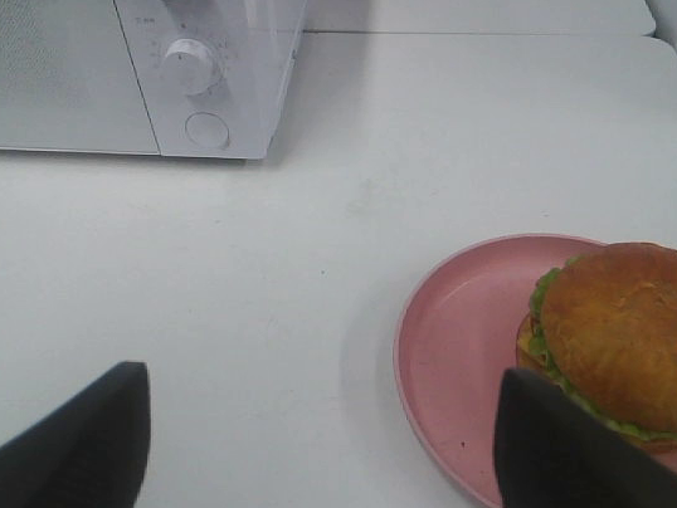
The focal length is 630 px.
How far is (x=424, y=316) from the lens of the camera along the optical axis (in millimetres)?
423

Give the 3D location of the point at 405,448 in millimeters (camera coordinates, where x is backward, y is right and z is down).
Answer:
(-358, 38, 110)

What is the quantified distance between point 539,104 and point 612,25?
16.9 centimetres

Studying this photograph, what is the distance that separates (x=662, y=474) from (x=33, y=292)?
44.4cm

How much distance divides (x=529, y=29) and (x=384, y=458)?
497mm

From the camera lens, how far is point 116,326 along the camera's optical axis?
0.42 metres

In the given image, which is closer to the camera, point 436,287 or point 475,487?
point 475,487

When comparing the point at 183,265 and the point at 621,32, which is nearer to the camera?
the point at 183,265

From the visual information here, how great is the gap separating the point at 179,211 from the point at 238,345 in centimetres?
14.2

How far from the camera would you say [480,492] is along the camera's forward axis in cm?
33.6

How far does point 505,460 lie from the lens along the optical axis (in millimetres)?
117

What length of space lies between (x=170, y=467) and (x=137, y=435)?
27.1 cm

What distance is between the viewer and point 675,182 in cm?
50.2

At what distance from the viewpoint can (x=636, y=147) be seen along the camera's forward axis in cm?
53.1

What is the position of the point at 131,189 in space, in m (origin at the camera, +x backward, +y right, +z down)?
(-0.515, -0.170, -0.053)

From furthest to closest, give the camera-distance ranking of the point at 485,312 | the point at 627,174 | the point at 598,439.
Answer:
the point at 627,174, the point at 485,312, the point at 598,439

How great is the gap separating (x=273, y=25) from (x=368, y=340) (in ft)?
0.90

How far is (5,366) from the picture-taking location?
1.340ft

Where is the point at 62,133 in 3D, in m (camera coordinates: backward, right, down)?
(-0.516, -0.227, -0.099)

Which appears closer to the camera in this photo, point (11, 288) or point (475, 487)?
point (475, 487)

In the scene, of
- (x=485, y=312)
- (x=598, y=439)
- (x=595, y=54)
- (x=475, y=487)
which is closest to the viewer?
(x=598, y=439)

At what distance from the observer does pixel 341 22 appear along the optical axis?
0.69 meters

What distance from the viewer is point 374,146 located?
21.41 inches
